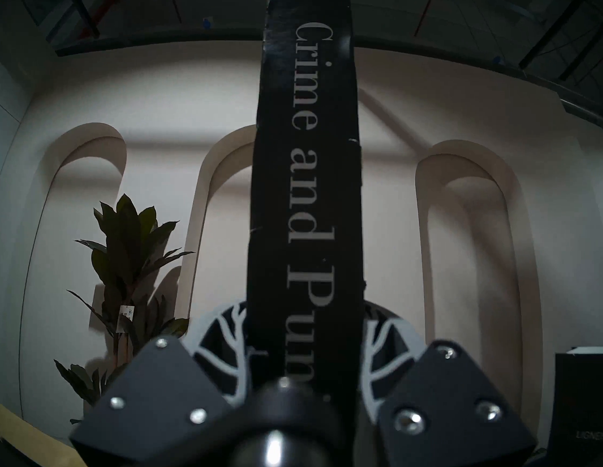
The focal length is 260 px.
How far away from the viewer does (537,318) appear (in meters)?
1.333

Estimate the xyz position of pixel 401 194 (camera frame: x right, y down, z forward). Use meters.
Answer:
(0.587, -0.224, 1.497)

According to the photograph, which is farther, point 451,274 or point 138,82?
point 138,82

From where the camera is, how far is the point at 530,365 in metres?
1.328

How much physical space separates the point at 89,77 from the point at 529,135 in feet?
11.285

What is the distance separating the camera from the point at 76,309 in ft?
4.704

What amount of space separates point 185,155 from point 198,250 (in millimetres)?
584

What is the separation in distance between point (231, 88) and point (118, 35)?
4.097ft

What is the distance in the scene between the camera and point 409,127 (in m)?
1.634

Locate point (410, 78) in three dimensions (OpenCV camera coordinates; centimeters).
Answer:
(79.8, -113.3, 176.2)

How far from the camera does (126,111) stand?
1618 mm

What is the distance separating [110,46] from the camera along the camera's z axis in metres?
1.809

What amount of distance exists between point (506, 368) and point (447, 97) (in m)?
1.872

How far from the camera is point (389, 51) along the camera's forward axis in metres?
1.838

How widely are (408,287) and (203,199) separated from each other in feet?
4.250

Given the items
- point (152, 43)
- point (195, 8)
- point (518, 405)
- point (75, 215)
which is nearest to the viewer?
point (518, 405)

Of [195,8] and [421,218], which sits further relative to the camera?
[195,8]

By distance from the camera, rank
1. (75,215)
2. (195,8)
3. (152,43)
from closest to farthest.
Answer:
(75,215) < (152,43) < (195,8)

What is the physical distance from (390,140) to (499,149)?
0.804 metres

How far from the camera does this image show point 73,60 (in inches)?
69.76

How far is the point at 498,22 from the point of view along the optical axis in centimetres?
278.1

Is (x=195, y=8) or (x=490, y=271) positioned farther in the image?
(x=195, y=8)

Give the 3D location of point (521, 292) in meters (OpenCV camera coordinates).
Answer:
(1.419, 0.388, 1.500)
